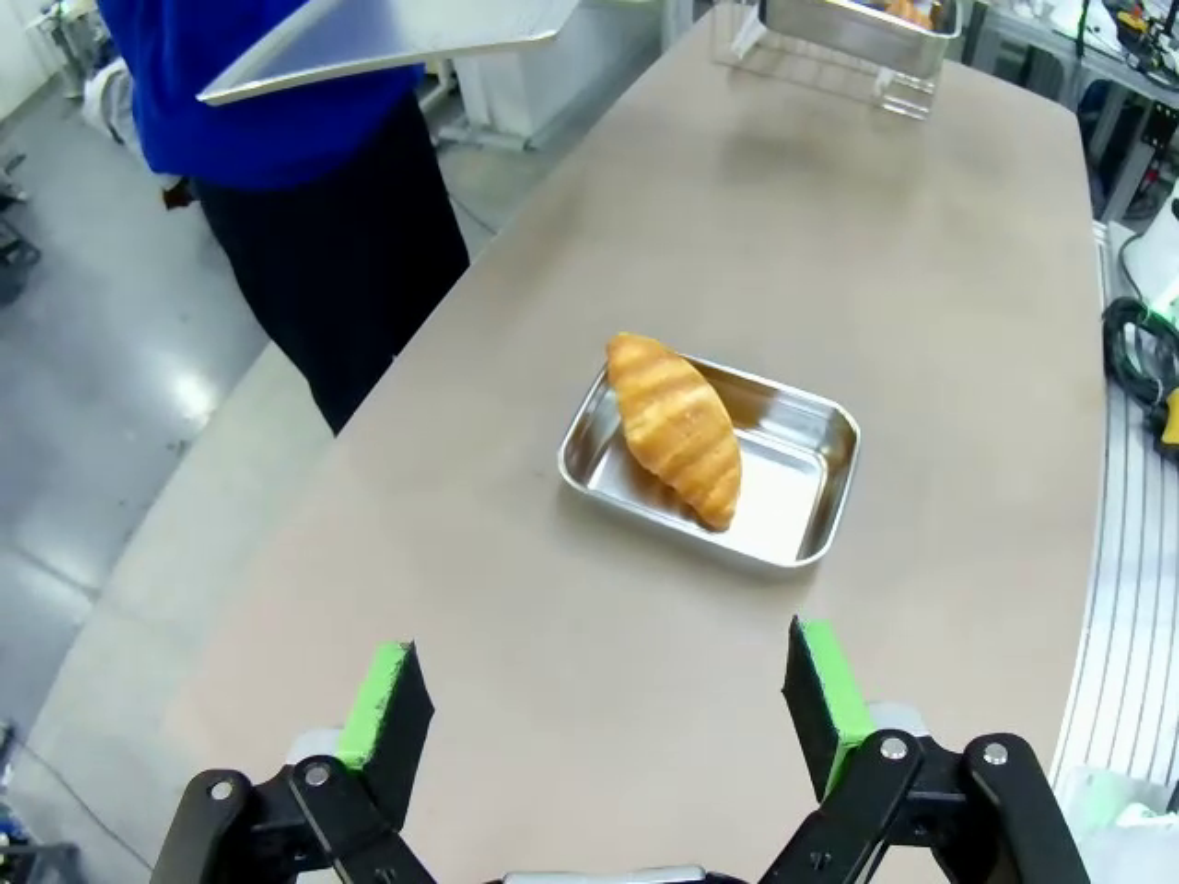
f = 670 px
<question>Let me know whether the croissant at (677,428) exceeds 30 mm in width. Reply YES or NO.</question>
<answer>YES</answer>
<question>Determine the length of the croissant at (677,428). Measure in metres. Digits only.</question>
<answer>0.126</answer>
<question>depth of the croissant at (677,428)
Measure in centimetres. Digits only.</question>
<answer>42.3</answer>
